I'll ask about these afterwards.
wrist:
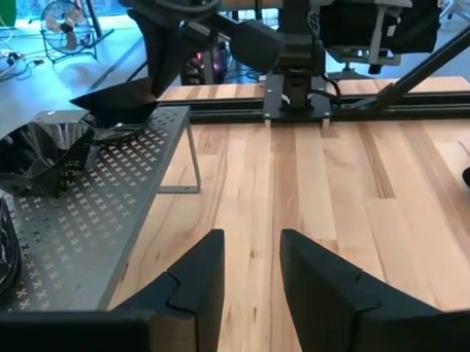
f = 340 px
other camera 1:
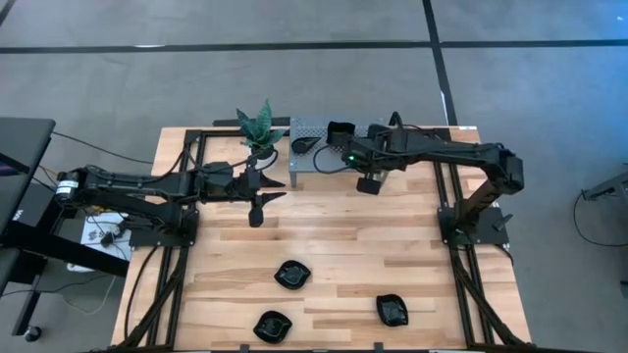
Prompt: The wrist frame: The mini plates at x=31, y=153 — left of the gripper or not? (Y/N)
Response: Y

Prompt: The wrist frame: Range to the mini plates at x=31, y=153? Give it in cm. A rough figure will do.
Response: 34 cm

